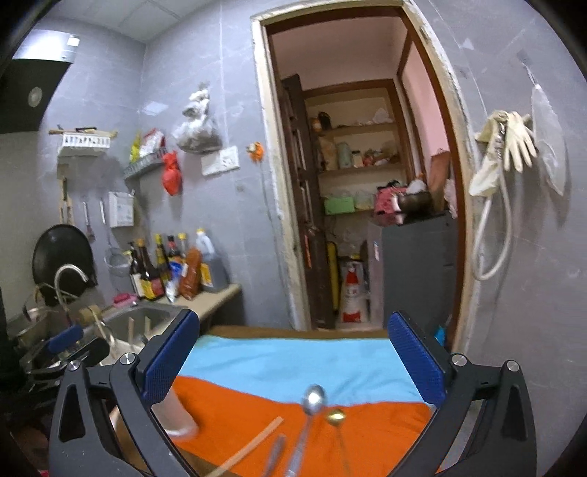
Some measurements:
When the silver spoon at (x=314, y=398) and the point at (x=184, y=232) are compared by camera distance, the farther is the point at (x=184, y=232).
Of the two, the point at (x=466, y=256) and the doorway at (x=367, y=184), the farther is the doorway at (x=367, y=184).
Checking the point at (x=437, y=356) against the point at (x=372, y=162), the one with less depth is the point at (x=437, y=356).
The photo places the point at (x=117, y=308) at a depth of 745 millimetres.
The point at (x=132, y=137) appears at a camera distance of 889 millimetres.
